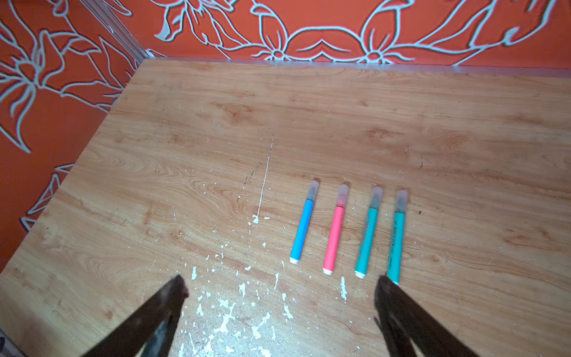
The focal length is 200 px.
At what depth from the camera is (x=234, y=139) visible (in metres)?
0.454

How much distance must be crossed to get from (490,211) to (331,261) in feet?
0.790

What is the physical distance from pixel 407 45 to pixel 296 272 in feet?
1.535

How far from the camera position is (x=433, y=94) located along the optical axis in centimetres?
38.1

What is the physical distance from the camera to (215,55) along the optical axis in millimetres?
598

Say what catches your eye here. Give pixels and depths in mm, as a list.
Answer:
- wooden table (185, 123): 508 mm
- translucent greyish pen cap (313, 189): 359 mm

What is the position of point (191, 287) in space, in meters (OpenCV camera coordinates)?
(-0.152, 0.188, 0.350)

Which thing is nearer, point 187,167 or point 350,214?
point 350,214

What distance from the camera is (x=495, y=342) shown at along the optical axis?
0.241 m

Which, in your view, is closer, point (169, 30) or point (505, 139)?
point (505, 139)

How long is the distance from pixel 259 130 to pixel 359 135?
0.208 meters

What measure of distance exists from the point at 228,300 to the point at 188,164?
27.9cm

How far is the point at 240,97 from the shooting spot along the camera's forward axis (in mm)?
498

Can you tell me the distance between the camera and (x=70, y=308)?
38.7 centimetres

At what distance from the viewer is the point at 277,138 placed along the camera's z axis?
1.398ft

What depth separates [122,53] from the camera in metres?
0.654

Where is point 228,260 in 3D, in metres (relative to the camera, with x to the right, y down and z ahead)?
(-0.088, 0.145, 0.352)

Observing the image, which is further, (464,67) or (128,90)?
(128,90)
